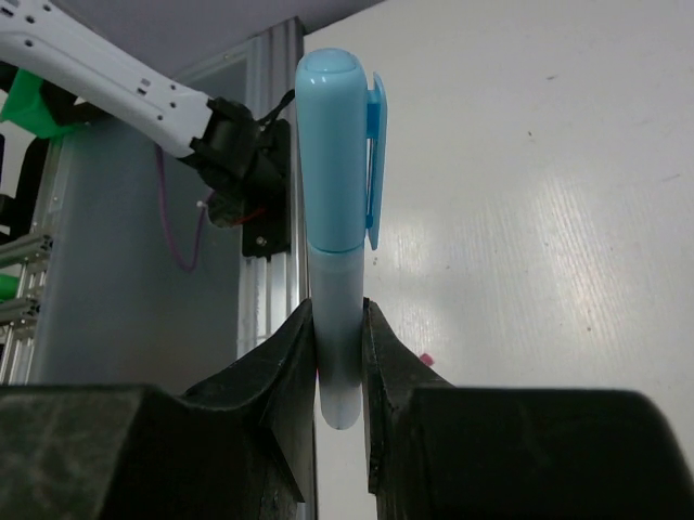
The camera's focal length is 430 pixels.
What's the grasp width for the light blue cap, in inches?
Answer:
0.7 in
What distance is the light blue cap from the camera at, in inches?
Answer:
3.2 in
